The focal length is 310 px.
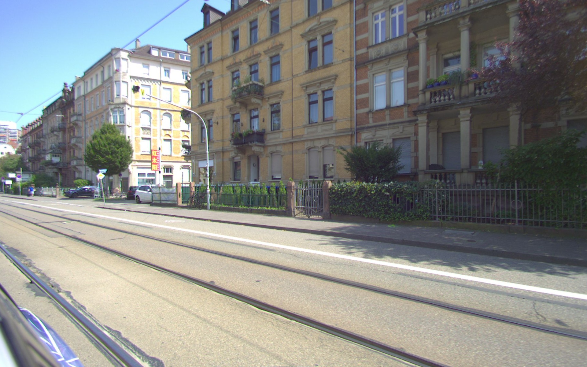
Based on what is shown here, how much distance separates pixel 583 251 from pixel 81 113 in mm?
65450

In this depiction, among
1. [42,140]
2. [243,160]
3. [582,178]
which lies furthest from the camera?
[42,140]

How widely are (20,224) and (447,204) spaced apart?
16.1m

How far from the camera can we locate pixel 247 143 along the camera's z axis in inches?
931

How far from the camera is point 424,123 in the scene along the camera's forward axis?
45.7 ft

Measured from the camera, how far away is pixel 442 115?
14164 mm

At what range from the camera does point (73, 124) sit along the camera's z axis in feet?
177

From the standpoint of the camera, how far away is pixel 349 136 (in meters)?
18.6

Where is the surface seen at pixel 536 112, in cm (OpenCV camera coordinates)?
(855, -235, 1053)

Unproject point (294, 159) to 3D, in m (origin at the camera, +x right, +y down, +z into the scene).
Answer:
(0.37, -1.55, 21.52)

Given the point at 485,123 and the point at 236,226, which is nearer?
the point at 236,226

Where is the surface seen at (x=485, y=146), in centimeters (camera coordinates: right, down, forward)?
(913, -163, 1415)

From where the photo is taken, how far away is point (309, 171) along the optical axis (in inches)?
820

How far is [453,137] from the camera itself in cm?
1505

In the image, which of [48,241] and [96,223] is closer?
[48,241]

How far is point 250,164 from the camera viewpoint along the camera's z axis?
25140 millimetres

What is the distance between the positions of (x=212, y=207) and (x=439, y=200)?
12150 mm

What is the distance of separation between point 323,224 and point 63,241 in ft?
26.1

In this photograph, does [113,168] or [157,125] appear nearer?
[113,168]

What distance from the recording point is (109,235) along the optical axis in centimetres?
931

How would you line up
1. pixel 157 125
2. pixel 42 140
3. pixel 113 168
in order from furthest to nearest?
pixel 42 140
pixel 157 125
pixel 113 168

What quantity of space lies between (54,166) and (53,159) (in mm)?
1461

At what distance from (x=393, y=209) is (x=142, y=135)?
4206cm
